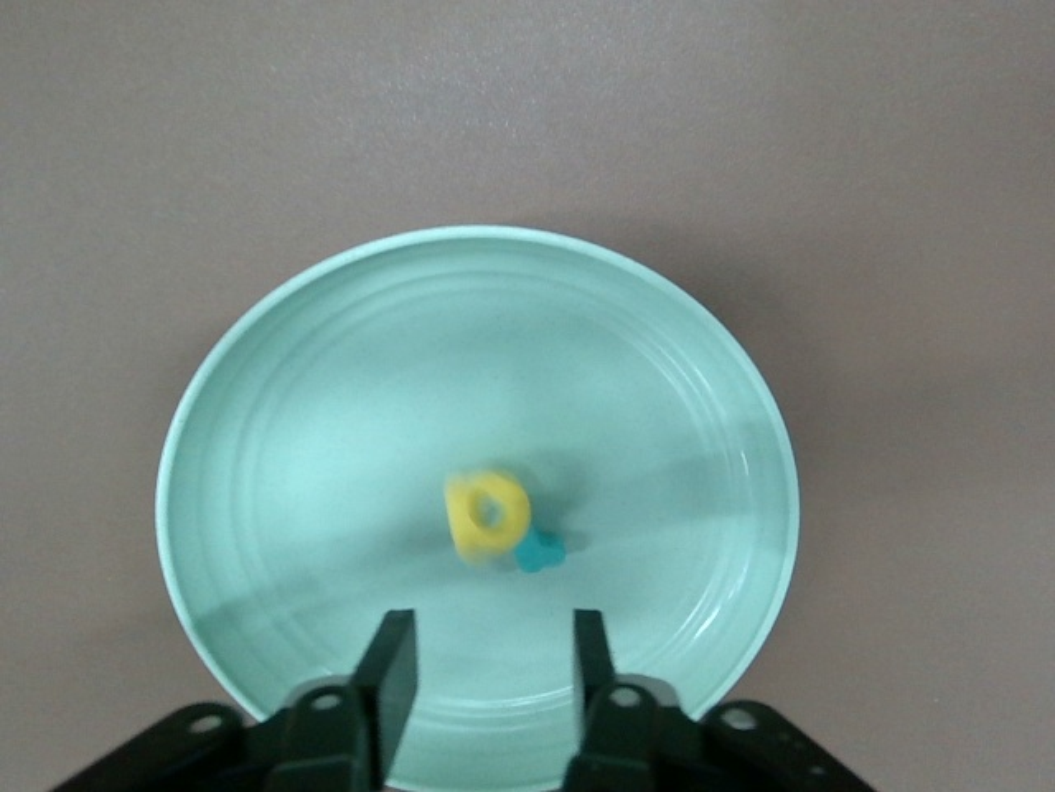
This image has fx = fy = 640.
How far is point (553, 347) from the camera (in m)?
0.20
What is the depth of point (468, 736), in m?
0.23
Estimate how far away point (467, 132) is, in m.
0.19
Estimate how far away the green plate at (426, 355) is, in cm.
19.8
